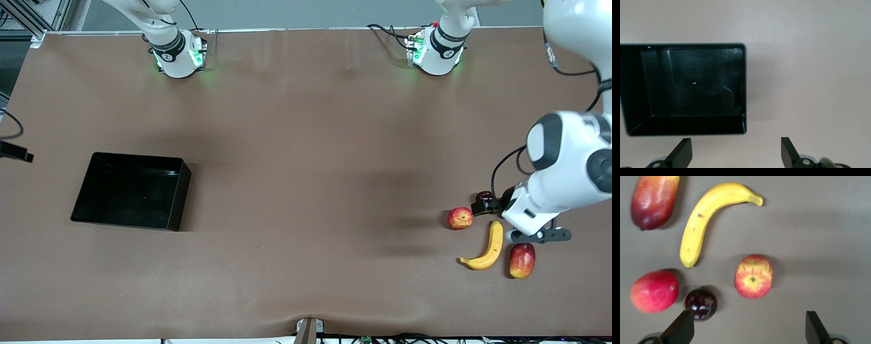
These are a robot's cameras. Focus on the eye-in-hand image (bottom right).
Measured along the approach axis, the fingertips are short of the pinkish-red round fruit at (654, 290) by 15.9 cm.
To reach the curved yellow banana at (708, 217), the hand has to go left.
The red-yellow mango at (654, 195) sits 26.3 cm from the gripper's fingertips.
Measured left/right from the fingertips, the pinkish-red round fruit at (654, 290) sits 17.4 cm left.
Moving straight along its axis, the tool tip reaches the level of the apple at (753, 275) after 14.9 cm.
Measured along the approach axis, the fingertips are short of the curved yellow banana at (708, 217) by 17.3 cm.
